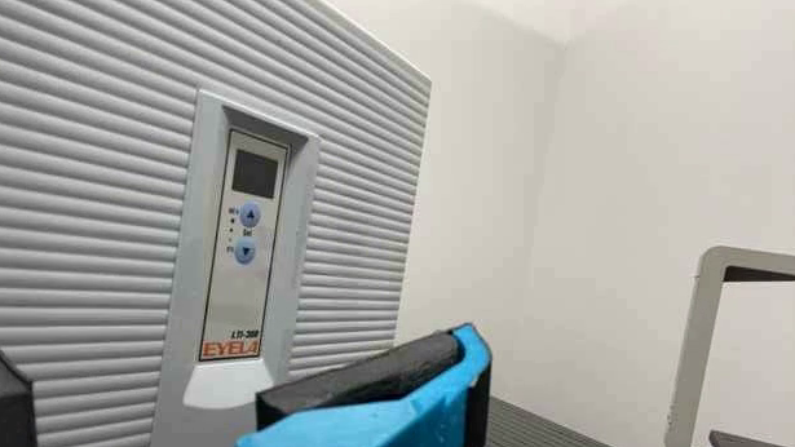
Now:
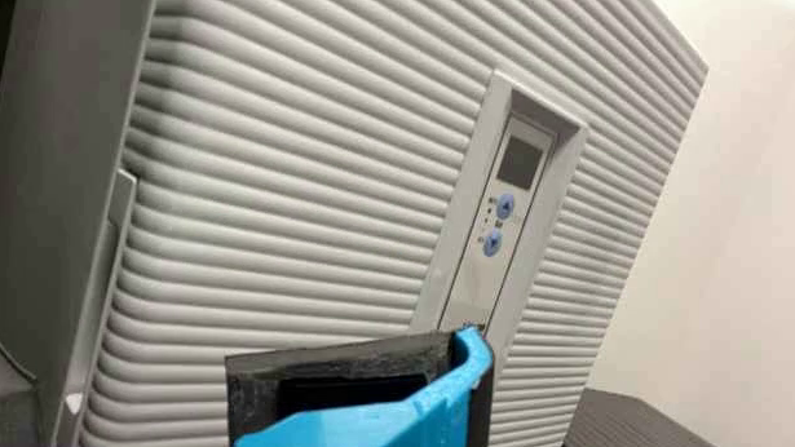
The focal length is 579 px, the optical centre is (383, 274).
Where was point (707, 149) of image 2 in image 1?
[500, 163]
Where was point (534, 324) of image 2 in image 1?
[312, 324]
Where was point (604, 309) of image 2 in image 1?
[387, 303]
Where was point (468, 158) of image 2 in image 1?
[192, 172]
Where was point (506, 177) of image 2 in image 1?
[243, 188]
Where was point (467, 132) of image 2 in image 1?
[184, 147]
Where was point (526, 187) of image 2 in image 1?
[270, 196]
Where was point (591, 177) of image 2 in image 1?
[336, 182]
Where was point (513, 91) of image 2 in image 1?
[225, 107]
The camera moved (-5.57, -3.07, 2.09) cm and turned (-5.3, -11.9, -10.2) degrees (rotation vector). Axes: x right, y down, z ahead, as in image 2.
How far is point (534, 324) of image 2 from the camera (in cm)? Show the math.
Match in image 1: (312, 324)
Lens distortion: small
With the camera's turn undone = (312, 324) rotated by (5.3, 11.9, 10.2) degrees = (429, 268)
Shift in x = 429 − 534 = -105 px
Pixels from centre = 429 − 383 = 46 px
Depth = (focal length × move right − pixels from centre × move ahead) / shift = (579 × (-5.57) − 46 × 2.09) / (-105) = (-3225.03 − 96.14) / (-105) = -3321.17 / (-105) = 31.6 cm
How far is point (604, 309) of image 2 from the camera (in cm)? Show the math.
Match in image 1: (387, 303)
Lens distortion: small
With the camera's turn undone = (387, 303) rotated by (5.3, 11.9, 10.2) degrees = (508, 261)
Shift in x = 508 − 604 = -96 px
Pixels from centre = 508 − 383 = 125 px
Depth = (focal length × move right − pixels from centre × move ahead) / shift = (579 × (-5.57) − 125 × 2.09) / (-96) = (-3225.03 − 261.25) / (-96) = -3486.28 / (-96) = 36.3 cm
